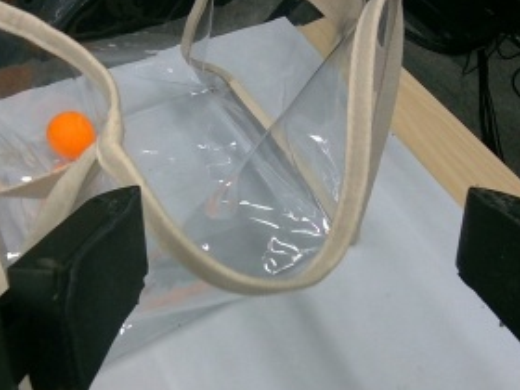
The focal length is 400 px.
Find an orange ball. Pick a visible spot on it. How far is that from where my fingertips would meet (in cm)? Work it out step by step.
Where the fingertips would meet: pixel (300, 214), depth ≈ 11.2 cm
Orange ball: pixel (71, 132), depth ≈ 31.8 cm
Ahead = object depth - fingertip depth = 31.8 - 11.2 = 20.6 cm
Right of the fingertips ≈ -16.4 cm
Down from the fingertips ≈ -4.9 cm
Distance = √(ahead² + right² + down²) = √(20.6² + (-16.4)² + (-4.9)²) = 26.8 cm
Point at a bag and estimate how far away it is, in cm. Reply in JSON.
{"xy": [238, 106], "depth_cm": 39.5}
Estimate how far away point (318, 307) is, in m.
0.293
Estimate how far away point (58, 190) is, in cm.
14.3
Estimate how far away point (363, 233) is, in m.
0.330
